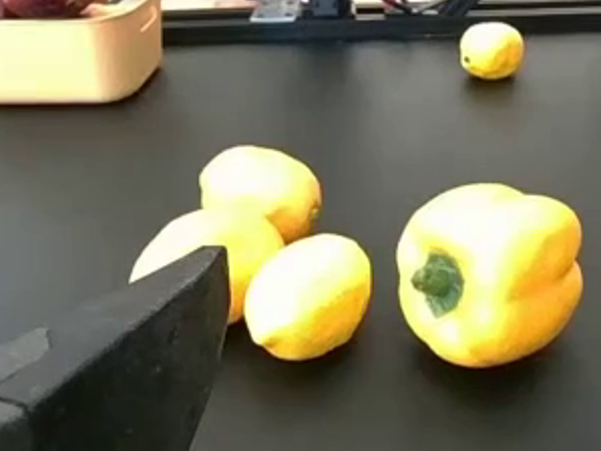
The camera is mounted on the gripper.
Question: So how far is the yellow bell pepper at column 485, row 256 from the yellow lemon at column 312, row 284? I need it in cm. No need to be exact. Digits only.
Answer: 8

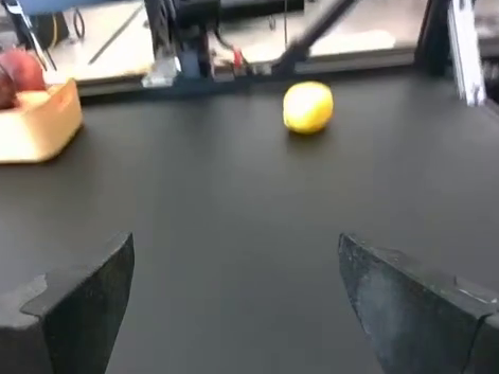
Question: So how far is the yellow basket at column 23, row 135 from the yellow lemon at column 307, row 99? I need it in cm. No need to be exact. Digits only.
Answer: 34

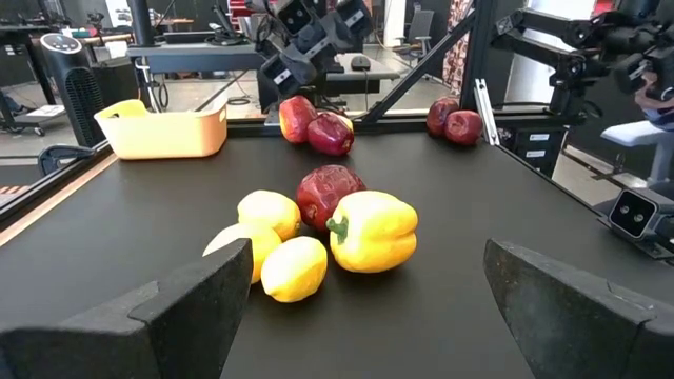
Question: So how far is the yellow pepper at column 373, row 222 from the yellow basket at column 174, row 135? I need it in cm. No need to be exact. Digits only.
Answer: 42

